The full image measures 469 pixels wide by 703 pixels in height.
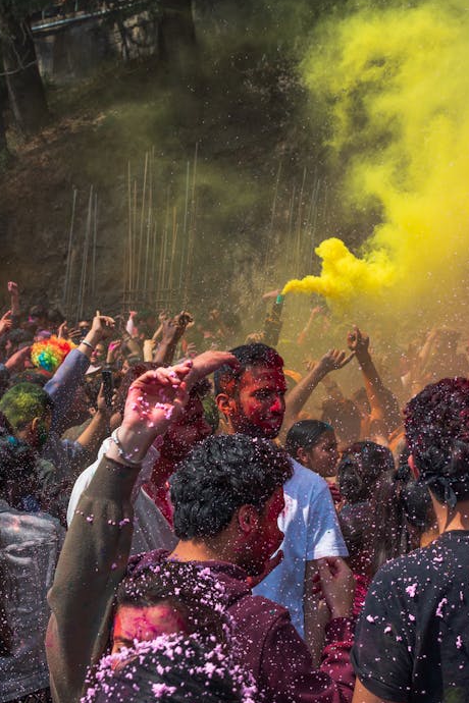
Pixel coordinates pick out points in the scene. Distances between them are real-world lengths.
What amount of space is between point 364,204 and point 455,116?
195cm

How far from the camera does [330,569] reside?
9.37ft

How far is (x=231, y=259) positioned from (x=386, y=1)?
5009 mm

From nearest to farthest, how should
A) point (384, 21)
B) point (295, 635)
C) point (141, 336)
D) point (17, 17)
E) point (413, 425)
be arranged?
point (295, 635)
point (413, 425)
point (141, 336)
point (384, 21)
point (17, 17)

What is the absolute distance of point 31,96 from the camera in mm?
18774

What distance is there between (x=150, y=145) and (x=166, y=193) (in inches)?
46.6

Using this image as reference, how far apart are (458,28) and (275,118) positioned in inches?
150

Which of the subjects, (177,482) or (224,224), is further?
(224,224)

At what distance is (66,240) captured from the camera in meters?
17.7

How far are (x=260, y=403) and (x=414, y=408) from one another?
3.60ft

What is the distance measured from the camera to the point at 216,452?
87.2 inches

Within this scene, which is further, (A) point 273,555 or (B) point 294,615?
(B) point 294,615

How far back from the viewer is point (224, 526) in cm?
213

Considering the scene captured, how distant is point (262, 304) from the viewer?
589 inches

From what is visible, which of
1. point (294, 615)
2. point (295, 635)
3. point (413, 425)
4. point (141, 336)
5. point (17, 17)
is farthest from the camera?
point (17, 17)

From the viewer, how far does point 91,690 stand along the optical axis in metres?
1.72

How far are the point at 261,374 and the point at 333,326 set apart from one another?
31.9ft

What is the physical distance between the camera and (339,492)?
363 centimetres

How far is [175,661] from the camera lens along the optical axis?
1.62 meters

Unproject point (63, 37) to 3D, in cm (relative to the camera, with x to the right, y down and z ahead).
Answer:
(-380, -700, 1993)

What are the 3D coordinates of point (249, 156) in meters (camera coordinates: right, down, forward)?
(0.27, -3.57, 16.38)

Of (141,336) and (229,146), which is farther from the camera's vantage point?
(229,146)

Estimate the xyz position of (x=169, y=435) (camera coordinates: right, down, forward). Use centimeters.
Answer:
(-23, 30, 321)
